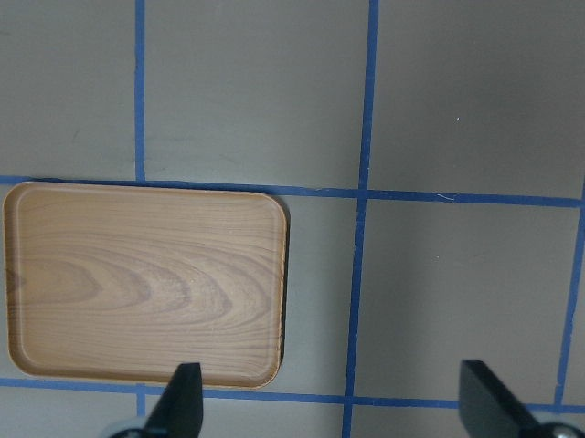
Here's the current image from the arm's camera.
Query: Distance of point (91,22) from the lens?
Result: 45 cm
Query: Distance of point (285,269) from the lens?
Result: 47 cm
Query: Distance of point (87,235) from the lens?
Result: 47 cm
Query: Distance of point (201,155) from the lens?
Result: 46 cm
